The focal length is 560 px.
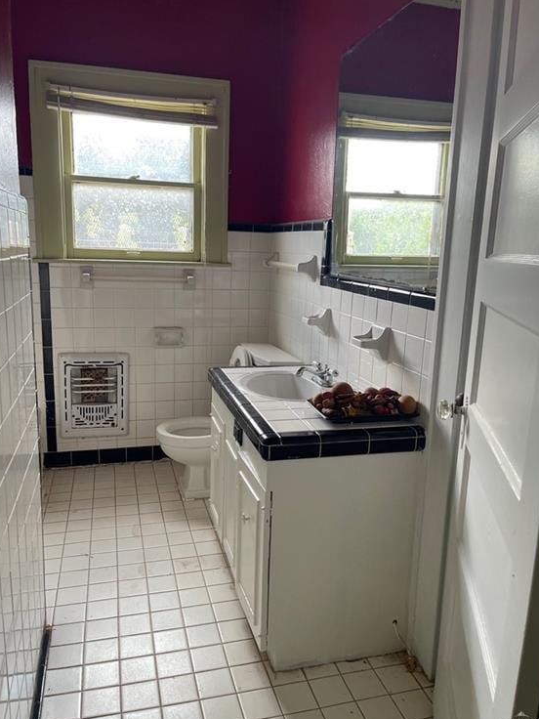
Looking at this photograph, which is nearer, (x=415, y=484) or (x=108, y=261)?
(x=415, y=484)

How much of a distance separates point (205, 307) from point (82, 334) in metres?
0.76

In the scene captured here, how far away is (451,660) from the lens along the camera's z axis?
150cm

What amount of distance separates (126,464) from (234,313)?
3.90 feet

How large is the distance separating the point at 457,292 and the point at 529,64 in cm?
63

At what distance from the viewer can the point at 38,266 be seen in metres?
3.22

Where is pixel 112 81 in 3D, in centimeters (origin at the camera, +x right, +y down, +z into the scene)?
(-87, -155, 312)

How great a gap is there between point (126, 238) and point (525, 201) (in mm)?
2643

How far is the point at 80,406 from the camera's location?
11.3 feet

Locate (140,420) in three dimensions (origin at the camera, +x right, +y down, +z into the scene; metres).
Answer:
(-0.82, 0.39, 3.56)

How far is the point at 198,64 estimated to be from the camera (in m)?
3.25

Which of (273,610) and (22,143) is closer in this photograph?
(273,610)

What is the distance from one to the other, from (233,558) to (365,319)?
3.62 feet

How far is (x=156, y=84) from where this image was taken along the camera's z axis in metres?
3.19

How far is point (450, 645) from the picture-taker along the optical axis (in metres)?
1.53

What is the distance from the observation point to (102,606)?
7.24 feet

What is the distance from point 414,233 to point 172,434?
6.02 ft

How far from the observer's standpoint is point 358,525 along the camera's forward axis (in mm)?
1883

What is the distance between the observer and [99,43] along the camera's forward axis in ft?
10.1

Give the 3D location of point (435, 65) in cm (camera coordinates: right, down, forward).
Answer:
(54, -96, 183)
